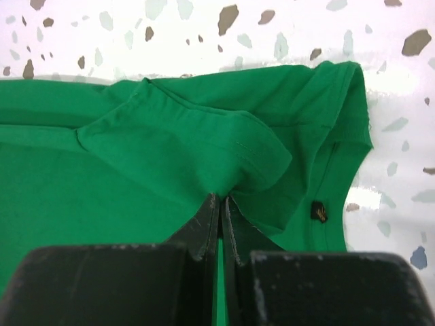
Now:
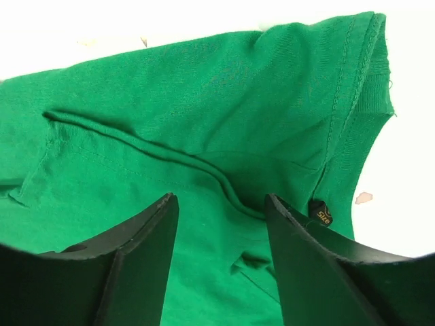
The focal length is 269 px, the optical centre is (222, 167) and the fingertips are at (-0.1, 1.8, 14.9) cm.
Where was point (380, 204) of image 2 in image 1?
[364, 213]
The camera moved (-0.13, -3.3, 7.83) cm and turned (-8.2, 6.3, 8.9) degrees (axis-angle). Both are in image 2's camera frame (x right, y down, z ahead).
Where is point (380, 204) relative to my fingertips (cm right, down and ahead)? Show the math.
In image 1: (364, 213)
Lens distortion: small
Corrected for the turn = (364, 213) rotated by (8.2, -6.3, -8.9) degrees = (329, 154)
Disparity in x = 329 - 380 = -51 px
Pixels from centre = 329 - 222 = 107 px
Depth = (focal length × move right - pixels from centre × move ahead) / disparity = (269 × (-0.13) - 107 × 7.83) / (-51) = (-34.97 - 837.81) / (-51) = -872.78 / (-51) = 17.1 cm
Right of the camera = (x - centre x) × depth / focal length = (380 - 222) × 17.1 / 269 = 10.0 cm
Down from the camera = (y - centre y) × depth / focal length = (204 - 167) × 17.1 / 269 = 2.4 cm
Offset = (right, down, depth) - fingertips = (10.0, 2.4, 17.1) - (-0.1, 1.8, 14.9) = (10.1, 0.6, 2.2) cm
Would the fingertips close on that exact spot? no
